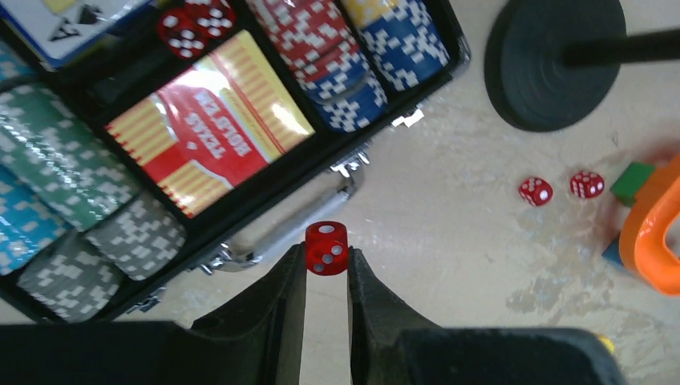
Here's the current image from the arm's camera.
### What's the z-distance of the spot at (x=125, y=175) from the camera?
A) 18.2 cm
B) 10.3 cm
A

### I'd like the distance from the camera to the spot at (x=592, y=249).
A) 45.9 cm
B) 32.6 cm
B

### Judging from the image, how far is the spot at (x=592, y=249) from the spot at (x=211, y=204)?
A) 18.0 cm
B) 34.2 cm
B

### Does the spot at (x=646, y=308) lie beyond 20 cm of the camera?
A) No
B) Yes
B

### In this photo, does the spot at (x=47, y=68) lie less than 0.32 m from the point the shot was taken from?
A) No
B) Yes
B

